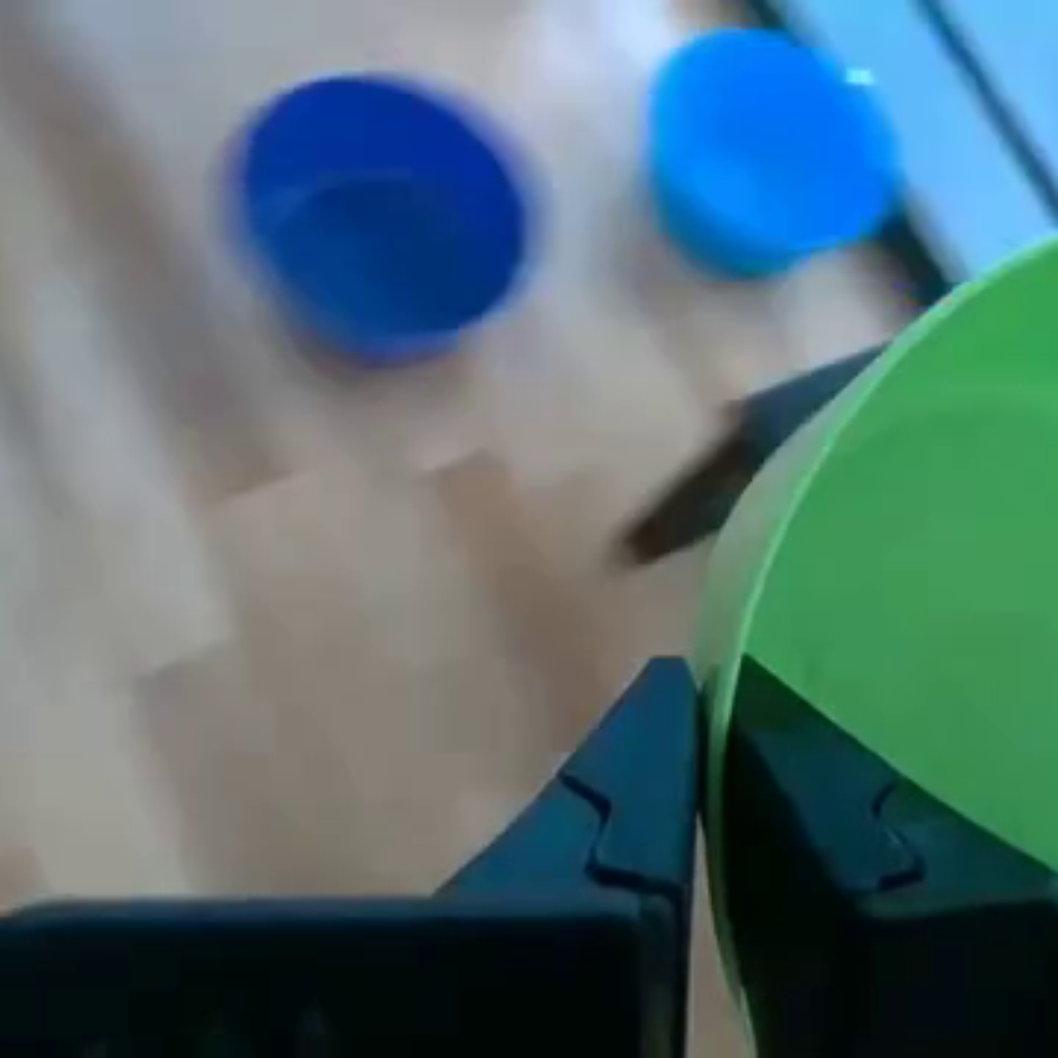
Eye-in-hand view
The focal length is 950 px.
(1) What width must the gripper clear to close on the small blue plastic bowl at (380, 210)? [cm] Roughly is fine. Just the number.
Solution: 11
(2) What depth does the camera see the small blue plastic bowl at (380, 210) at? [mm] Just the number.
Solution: 412
